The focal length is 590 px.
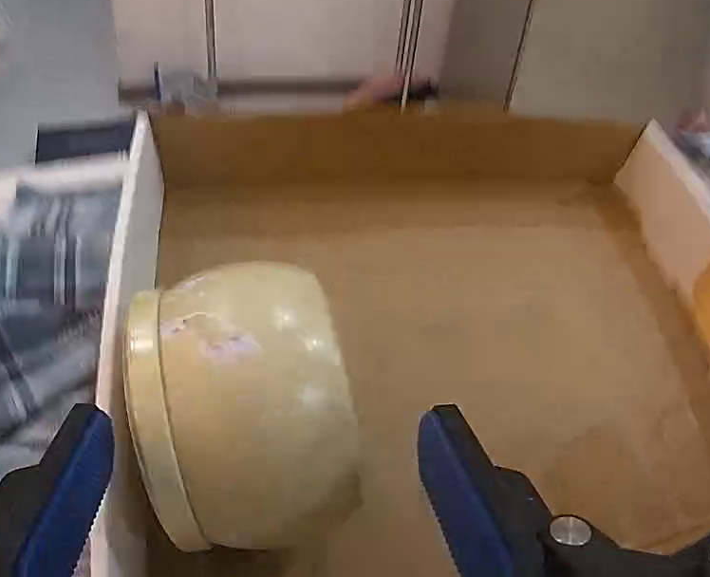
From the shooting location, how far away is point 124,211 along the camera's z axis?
0.183 m

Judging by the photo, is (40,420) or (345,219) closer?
(40,420)

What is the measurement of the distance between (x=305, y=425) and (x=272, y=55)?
5.253ft

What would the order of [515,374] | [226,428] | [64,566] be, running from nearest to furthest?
[64,566] < [226,428] < [515,374]

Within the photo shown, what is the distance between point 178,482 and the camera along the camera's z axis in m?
0.120

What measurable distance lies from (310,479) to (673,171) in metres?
0.222

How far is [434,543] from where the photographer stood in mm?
168

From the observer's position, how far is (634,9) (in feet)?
3.563

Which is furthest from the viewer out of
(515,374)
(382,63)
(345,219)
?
(382,63)

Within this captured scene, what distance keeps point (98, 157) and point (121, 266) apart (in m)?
1.391

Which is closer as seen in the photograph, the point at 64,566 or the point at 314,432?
the point at 64,566

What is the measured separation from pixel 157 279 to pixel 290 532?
12.1cm

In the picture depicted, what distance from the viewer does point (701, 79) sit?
1.465m

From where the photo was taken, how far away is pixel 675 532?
177 mm

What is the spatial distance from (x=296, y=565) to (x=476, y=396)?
8.7cm

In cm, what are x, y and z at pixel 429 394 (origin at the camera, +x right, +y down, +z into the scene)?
(2.7, 3.7, 20.2)

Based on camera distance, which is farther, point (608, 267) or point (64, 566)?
point (608, 267)

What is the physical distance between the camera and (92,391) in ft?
0.594

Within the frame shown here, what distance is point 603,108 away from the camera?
4.241ft

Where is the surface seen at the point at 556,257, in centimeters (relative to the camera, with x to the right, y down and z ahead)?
(9.2, -1.3, 25.4)

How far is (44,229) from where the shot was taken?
0.726 ft

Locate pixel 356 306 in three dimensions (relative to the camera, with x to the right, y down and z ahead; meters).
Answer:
(0.001, 0.007, 0.222)

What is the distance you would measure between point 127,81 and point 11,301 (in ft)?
5.187
